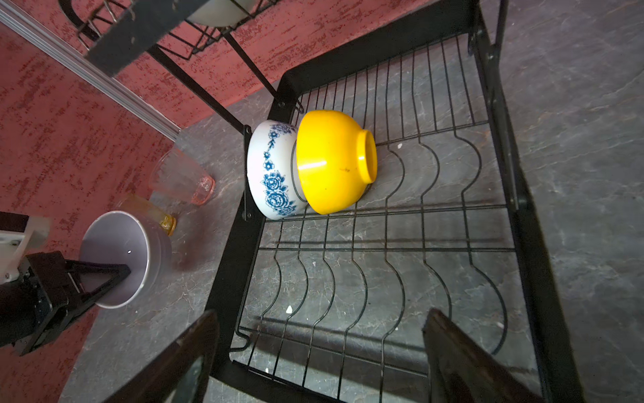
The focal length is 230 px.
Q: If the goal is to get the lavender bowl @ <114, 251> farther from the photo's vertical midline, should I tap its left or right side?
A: right
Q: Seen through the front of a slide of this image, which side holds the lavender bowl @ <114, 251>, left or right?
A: left
